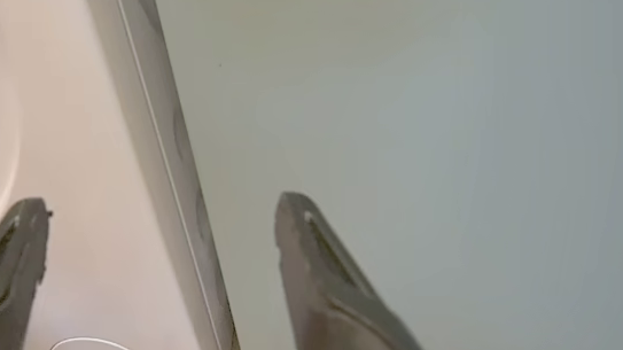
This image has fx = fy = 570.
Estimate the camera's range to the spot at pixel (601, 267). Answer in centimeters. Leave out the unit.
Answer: 47.5
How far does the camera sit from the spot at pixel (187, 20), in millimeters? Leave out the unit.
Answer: 328
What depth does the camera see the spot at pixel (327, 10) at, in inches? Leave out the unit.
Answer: 13.1
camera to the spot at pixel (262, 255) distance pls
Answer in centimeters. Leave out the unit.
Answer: 45.5
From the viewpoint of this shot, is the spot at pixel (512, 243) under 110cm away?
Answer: yes
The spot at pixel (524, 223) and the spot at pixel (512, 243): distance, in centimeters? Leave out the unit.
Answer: 2.0
